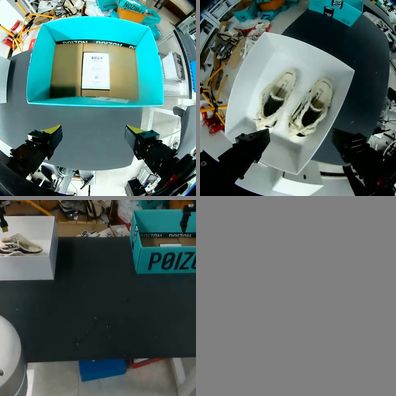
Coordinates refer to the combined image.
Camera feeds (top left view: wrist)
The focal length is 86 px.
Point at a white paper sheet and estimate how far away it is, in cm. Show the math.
Pixel: (96, 71)
Endpoints: (82, 71), (109, 71)
Span in the image = 109 - 82 = 27 px
Real span ~ 11.2 cm
Depth = focal length * real span / span in the image = 86 * 11.2 / 27 = 35.7 cm
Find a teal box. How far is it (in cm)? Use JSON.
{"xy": [40, 61], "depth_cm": 24.4}
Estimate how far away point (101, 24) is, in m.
0.22
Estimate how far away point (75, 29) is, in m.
0.25
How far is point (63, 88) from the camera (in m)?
0.34
